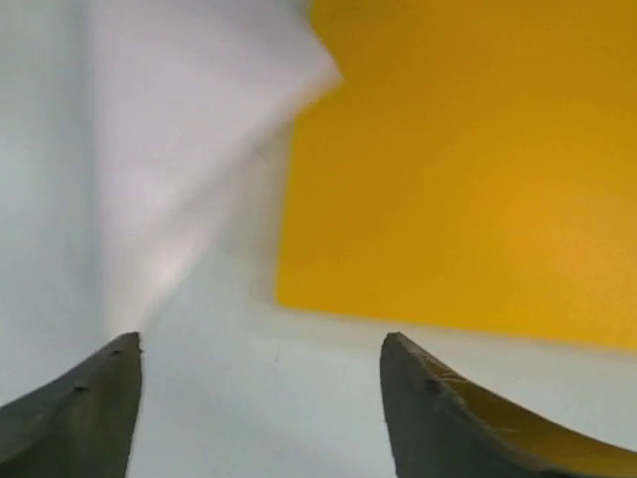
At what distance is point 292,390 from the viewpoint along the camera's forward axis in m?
0.450

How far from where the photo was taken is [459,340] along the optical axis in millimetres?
420

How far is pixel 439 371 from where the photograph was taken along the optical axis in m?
0.113

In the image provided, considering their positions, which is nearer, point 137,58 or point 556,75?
point 556,75

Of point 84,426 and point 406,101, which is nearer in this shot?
point 84,426

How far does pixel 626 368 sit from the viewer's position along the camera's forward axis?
400mm

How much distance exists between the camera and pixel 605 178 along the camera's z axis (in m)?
0.387

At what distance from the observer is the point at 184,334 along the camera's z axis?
0.464 m

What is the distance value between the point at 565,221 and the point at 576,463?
1.154 feet

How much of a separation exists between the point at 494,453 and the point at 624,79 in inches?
14.47

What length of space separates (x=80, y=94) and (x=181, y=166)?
4.22 inches

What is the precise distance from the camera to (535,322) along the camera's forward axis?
398mm

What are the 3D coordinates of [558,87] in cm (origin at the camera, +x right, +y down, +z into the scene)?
(15.2, -9.6, 38.8)

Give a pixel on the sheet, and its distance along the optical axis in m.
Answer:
(192, 125), 0.446 m

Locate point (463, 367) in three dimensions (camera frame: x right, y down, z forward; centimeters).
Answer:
(10.3, 9.3, 42.1)

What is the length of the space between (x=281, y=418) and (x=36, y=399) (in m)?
0.379

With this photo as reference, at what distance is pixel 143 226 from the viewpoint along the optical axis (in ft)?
1.518

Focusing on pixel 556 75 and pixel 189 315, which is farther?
pixel 189 315
